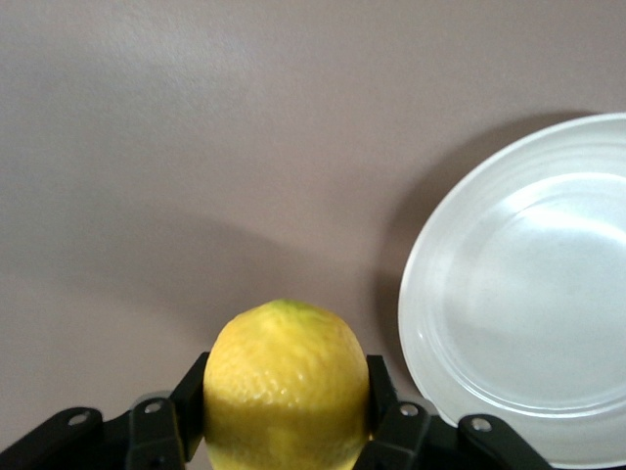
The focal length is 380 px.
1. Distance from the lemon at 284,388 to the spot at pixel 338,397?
1.8 centimetres
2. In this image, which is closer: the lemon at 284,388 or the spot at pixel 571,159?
The lemon at 284,388
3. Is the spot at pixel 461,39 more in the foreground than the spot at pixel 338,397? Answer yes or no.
No
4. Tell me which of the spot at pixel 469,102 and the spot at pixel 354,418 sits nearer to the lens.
The spot at pixel 354,418
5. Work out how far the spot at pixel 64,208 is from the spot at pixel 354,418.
21.7 centimetres
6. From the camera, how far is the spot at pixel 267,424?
11.5 centimetres
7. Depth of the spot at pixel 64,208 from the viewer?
23.4 centimetres
